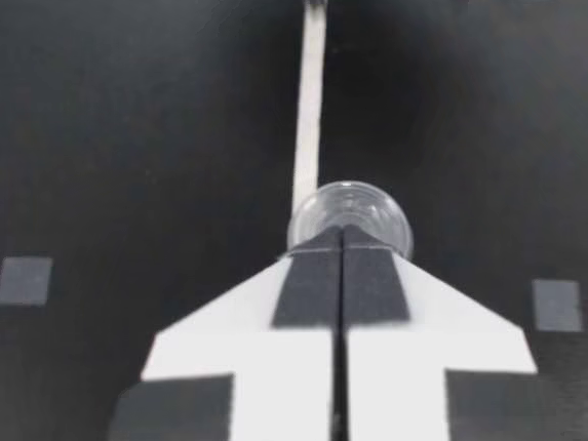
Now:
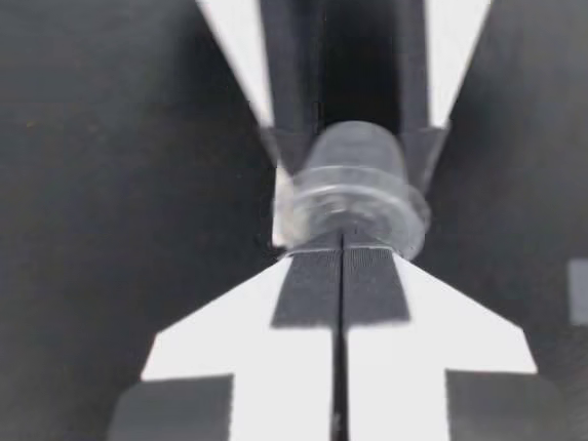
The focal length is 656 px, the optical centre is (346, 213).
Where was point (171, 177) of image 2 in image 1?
[208, 210]
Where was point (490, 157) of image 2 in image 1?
[469, 193]
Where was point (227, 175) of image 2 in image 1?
[254, 209]
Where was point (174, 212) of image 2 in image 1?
[211, 239]
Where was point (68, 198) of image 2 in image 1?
[124, 227]
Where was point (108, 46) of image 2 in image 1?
[154, 101]
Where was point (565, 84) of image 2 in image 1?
[532, 132]
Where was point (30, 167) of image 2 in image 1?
[92, 202]
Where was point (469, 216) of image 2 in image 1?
[452, 242]
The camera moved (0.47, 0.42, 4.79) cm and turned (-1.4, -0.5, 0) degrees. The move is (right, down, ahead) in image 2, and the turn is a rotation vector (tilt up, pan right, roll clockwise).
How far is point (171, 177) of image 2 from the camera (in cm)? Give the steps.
Match in image 1: (208, 210)
Lens distortion: small
Without the rotation = (208, 210) rotated by (1.4, 0.5, 0) degrees = (214, 194)
Disparity in x = 214 - 171 = 43 px
Pixels from centre = 214 - 346 = -132 px
Depth = (focal length · move right - pixels from centre · move ahead) / disparity = (656 · 0.47 - (-132) · 4.79) / 43 = (308.32 - (-632.28)) / 43 = 940.6 / 43 = 21.9 cm
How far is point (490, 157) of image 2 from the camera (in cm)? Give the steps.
Match in image 1: (469, 193)
Lens distortion: small
Without the rotation = (469, 193) rotated by (1.4, 0.5, 0) degrees = (475, 177)
Disparity in y = 177 - 157 = 20 px
Pixels from centre = 177 - 213 = -36 px
Depth = (focal length · move down - pixels from centre · move ahead) / disparity = (656 · 0.42 - (-36) · 4.79) / 20 = (275.52 - (-172.44)) / 20 = 447.96 / 20 = 22.4 cm
